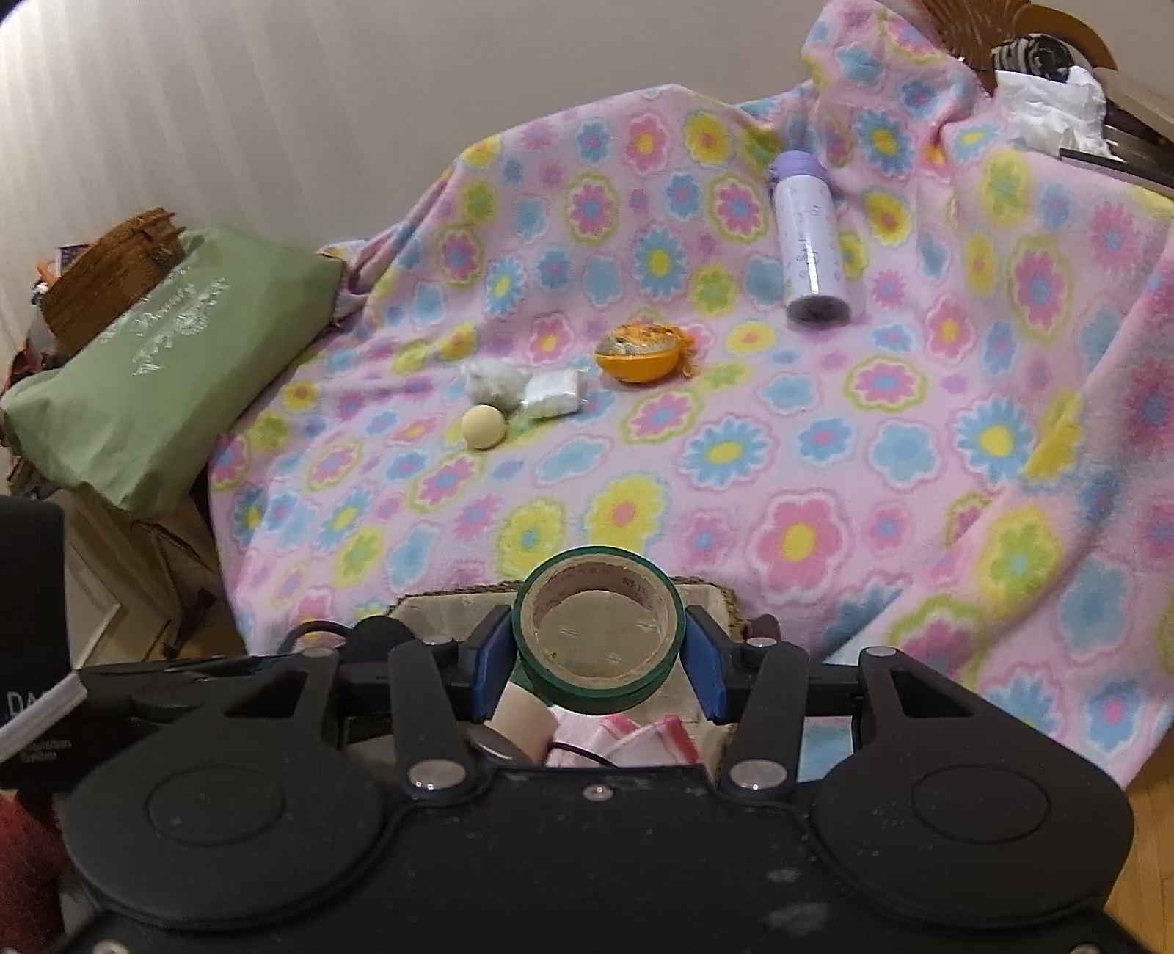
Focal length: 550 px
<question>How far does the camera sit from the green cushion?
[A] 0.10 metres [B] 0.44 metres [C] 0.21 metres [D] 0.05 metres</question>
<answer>[B]</answer>
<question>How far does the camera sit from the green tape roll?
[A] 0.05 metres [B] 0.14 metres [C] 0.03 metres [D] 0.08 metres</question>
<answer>[B]</answer>
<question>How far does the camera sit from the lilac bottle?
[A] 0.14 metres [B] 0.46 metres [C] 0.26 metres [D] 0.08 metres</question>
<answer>[B]</answer>
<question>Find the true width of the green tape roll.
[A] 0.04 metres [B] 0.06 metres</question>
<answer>[A]</answer>
